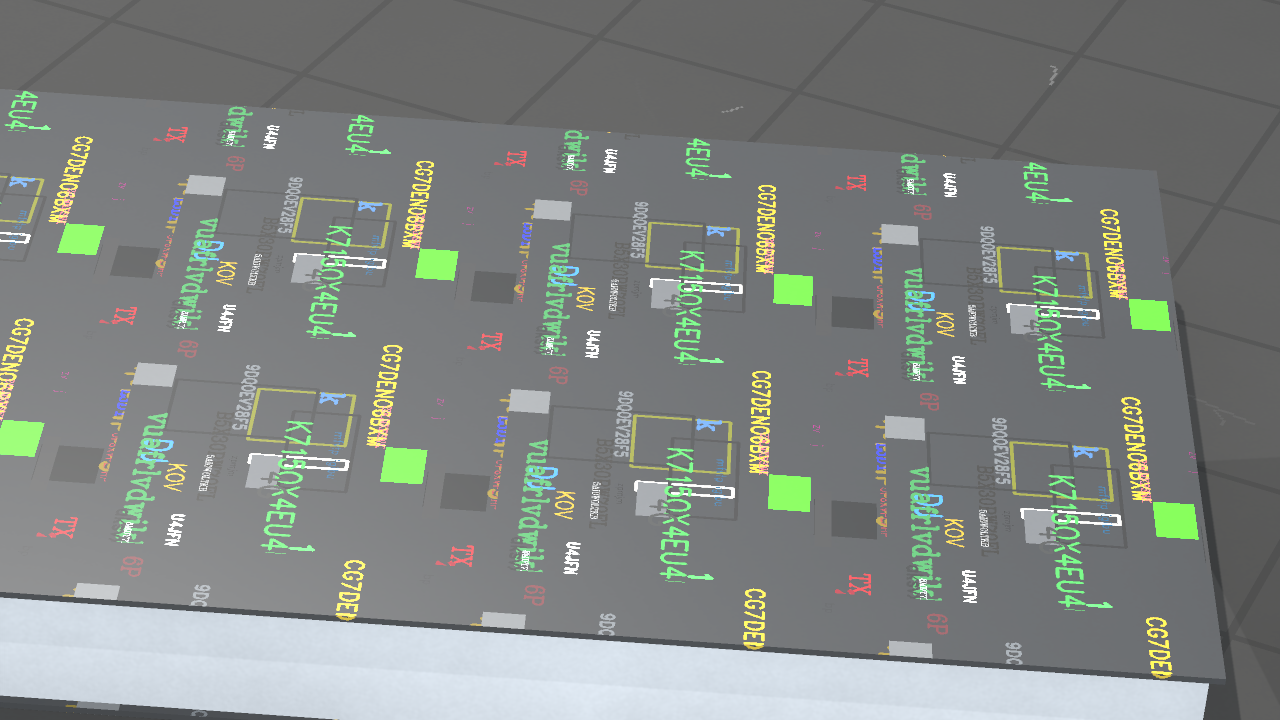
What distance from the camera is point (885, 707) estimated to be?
0.562 metres

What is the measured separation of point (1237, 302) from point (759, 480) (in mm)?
128

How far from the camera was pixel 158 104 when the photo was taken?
675mm

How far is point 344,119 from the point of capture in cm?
67.4

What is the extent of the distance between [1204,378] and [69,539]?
7.91 inches

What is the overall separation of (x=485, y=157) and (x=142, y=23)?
10.6cm

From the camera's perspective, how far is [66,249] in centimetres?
63.4

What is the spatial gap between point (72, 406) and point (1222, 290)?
208 mm

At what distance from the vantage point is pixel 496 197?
0.655 m

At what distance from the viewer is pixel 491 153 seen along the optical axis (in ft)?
2.189

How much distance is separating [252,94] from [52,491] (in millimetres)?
161

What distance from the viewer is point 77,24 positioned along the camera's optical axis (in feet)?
2.430

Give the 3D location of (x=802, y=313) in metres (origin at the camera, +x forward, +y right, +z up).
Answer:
(0.630, 0.026, 0.007)

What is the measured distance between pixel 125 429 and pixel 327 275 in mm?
54

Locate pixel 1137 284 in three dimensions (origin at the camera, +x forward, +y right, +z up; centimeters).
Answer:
(64.3, 8.1, 1.2)

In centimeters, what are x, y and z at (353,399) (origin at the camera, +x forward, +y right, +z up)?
(60.2, -4.4, -0.6)

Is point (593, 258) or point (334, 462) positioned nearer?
point (334, 462)

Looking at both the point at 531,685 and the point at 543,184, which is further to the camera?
the point at 543,184

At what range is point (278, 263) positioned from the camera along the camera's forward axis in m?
0.634

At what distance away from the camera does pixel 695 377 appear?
24.11 inches
